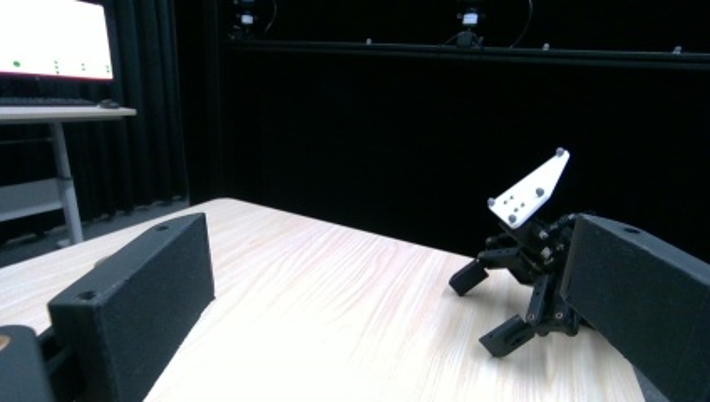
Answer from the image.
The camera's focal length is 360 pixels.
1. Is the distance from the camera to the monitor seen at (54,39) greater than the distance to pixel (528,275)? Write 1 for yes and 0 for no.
1
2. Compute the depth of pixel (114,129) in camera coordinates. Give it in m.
2.221 m
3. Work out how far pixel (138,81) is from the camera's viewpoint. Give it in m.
2.238 m
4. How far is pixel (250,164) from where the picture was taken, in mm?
1735 mm
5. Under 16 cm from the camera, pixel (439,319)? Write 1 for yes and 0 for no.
0
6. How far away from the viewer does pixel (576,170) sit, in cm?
106.6 cm
